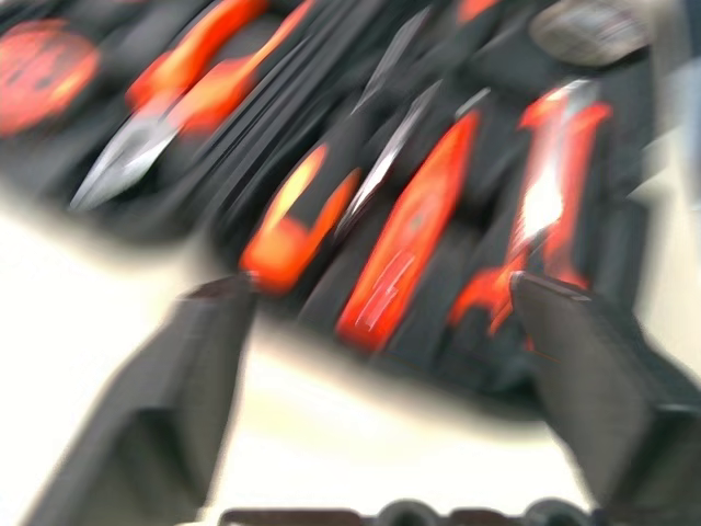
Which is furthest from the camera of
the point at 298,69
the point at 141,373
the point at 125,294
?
the point at 298,69

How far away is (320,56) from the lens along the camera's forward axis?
0.641 ft

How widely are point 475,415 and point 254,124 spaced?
0.440 feet

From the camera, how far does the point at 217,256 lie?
14.9 centimetres

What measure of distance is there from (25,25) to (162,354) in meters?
0.21

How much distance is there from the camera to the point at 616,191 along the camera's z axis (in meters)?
0.16

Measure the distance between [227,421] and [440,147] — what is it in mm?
137

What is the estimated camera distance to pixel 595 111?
0.633ft

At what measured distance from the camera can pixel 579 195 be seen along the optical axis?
0.17 metres

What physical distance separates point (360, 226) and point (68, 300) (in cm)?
11.0

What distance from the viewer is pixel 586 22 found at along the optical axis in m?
0.23

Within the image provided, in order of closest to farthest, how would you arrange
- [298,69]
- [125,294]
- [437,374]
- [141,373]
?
[141,373], [437,374], [125,294], [298,69]

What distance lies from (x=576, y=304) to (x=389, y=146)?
0.12 metres

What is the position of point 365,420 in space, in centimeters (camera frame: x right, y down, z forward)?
(0.5, 5.1, 14.3)

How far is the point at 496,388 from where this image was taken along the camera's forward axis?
13.9 cm

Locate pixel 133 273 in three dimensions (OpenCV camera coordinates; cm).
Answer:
(-8.2, 0.4, 16.4)

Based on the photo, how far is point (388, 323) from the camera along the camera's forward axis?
0.447ft

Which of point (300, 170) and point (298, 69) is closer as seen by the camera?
point (300, 170)

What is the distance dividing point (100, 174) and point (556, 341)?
159mm

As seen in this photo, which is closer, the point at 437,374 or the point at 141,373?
the point at 141,373

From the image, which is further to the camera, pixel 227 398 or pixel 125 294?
pixel 125 294

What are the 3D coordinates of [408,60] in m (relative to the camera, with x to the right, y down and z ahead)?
(0.028, -0.097, 0.205)

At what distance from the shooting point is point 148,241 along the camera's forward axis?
0.482ft
